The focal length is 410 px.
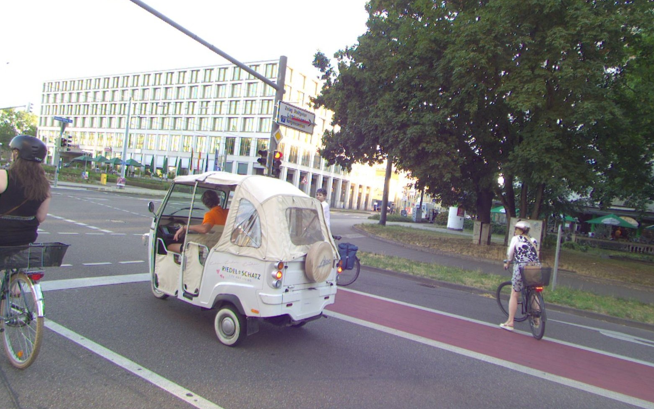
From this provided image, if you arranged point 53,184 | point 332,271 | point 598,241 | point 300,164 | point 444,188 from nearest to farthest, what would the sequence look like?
point 53,184, point 332,271, point 444,188, point 598,241, point 300,164

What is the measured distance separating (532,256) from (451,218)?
1229 inches

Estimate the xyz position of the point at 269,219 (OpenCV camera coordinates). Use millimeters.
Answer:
(-587, 144, 4220)

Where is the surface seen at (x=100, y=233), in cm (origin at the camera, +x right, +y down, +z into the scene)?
(-647, 80, 1200)

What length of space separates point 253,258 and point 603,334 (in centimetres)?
660

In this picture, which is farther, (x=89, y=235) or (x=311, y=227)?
(x=89, y=235)

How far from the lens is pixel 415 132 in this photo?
1344cm

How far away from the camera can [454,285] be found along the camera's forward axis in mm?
10111

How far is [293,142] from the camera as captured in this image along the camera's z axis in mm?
73315

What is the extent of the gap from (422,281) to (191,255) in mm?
7232

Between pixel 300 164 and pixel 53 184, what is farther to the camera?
pixel 300 164

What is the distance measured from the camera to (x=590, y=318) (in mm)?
8520

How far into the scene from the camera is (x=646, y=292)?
12.2m

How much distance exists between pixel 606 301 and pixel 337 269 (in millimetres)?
8718

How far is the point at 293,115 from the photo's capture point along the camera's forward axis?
48.5 feet

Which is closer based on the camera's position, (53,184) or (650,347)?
(53,184)

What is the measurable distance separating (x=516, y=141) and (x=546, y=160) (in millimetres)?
3609

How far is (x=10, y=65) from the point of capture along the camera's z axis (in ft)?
62.6

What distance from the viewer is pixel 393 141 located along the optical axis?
1473 cm

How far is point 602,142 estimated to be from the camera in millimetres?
15324

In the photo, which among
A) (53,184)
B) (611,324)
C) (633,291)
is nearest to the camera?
(53,184)

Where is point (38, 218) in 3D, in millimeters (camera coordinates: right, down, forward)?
(-2363, 110, 3450)

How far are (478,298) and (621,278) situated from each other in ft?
25.5
